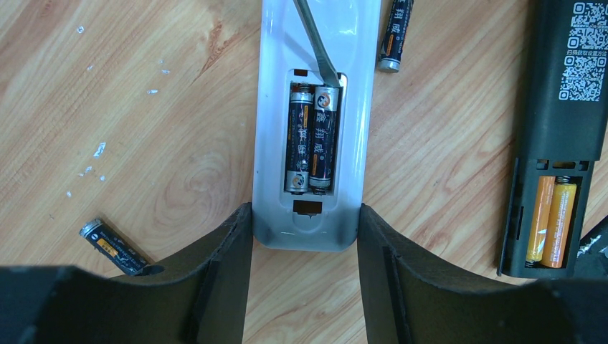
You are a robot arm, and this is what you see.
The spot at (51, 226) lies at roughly 15.0 cm from the camera.
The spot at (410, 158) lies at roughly 15.2 cm from the camera.
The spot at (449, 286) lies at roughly 6.0 cm from the camera.
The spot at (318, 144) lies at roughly 13.0 cm from the camera.
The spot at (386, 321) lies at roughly 9.6 cm from the camera.
